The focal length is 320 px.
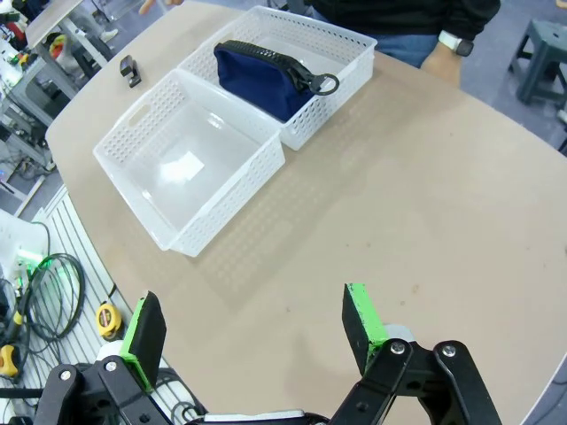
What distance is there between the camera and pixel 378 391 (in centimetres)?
8.1

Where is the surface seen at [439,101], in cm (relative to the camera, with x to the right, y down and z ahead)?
(24.8, -18.6, 43.1)

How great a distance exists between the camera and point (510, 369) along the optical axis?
273mm

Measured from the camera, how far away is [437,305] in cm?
34.0

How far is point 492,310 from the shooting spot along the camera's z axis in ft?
1.031

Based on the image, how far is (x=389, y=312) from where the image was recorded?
1.166ft

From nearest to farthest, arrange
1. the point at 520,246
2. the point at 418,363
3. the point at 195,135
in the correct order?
1. the point at 418,363
2. the point at 520,246
3. the point at 195,135

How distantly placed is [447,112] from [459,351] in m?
0.432

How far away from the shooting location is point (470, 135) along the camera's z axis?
1.290 feet

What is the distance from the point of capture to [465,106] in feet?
1.352

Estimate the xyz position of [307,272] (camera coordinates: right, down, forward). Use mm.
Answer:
(37, 63, 404)

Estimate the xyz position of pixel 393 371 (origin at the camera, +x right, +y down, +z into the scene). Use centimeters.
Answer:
(3.5, 4.6, 8.7)

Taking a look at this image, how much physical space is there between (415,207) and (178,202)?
35.3 cm

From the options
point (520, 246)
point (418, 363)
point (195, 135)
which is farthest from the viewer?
point (195, 135)

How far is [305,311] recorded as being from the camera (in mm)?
384

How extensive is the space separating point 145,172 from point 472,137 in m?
0.535

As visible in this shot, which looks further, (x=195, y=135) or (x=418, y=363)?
(x=195, y=135)

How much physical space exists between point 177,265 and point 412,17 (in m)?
0.560

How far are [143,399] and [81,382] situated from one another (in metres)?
0.029

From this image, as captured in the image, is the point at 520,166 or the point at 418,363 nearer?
the point at 418,363

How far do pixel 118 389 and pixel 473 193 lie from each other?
429mm

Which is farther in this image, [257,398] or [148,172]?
[148,172]

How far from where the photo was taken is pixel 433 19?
430 mm
